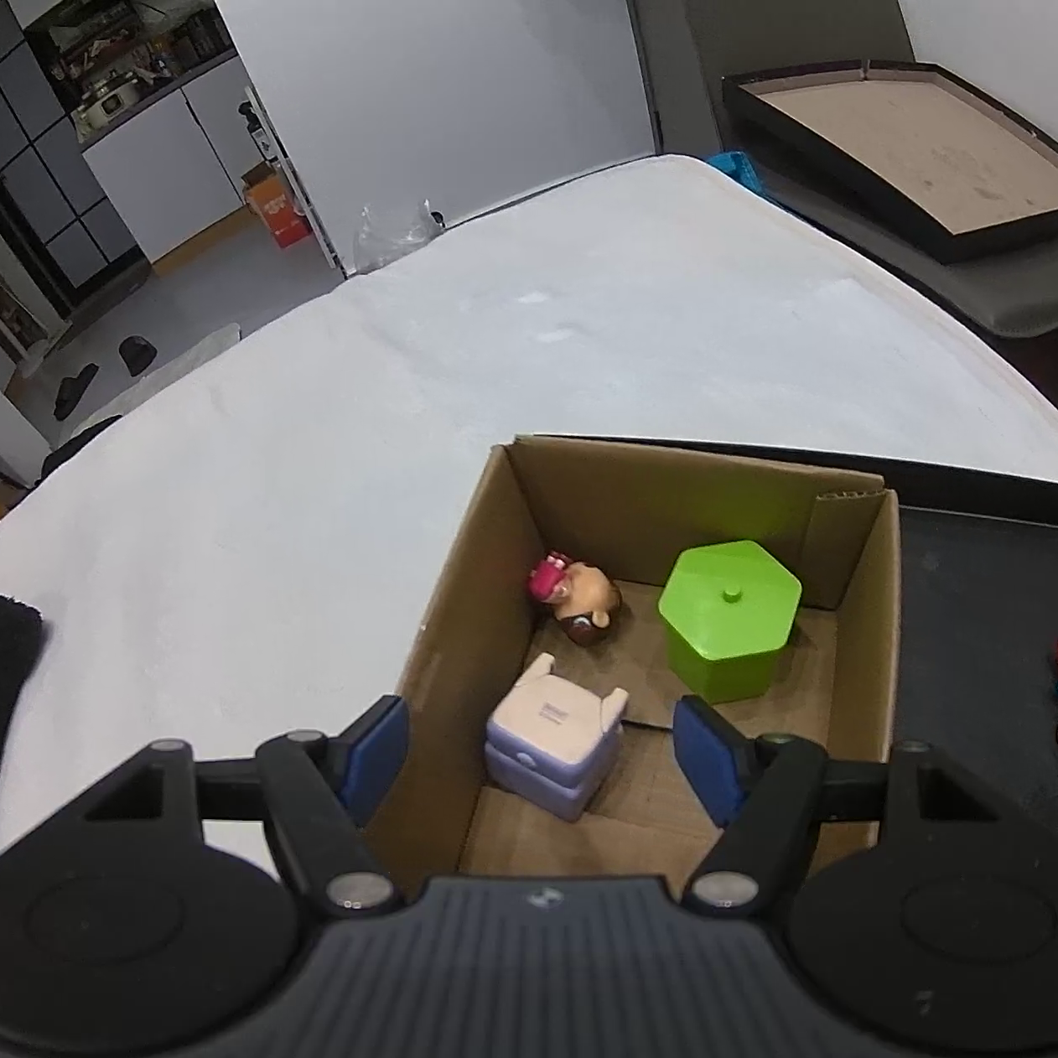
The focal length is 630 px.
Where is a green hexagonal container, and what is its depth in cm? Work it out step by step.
Location: (729, 599)
Opposite edges: (662, 593), (785, 644)
Span in pixels = sqrt((785 - 662)^2 + (644 - 593)^2) = 133 px
Real span: about 5.0 cm
Distance = focal length * real span / span in pixels = 630 * 5.0 / 133 = 23.7 cm
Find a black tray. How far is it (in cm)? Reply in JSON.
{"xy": [1004, 562], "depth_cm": 25.2}
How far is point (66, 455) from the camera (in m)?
1.245
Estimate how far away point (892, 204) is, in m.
0.420
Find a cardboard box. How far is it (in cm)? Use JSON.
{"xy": [268, 198], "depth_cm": 161.7}
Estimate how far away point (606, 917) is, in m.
0.056
